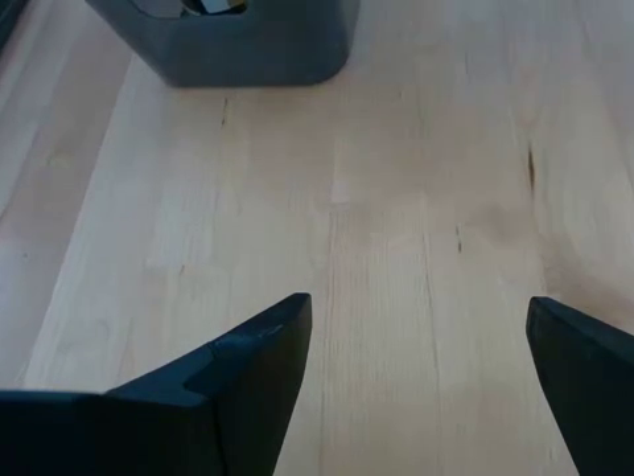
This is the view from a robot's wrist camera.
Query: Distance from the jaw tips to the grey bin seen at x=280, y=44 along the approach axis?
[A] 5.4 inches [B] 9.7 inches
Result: A
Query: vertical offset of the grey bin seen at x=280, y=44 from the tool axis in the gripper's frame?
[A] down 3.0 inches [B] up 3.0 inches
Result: B
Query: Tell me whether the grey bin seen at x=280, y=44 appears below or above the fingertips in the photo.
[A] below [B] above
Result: B
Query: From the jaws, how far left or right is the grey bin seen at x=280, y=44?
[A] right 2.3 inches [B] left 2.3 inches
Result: B
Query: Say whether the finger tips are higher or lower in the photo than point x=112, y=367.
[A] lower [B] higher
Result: B
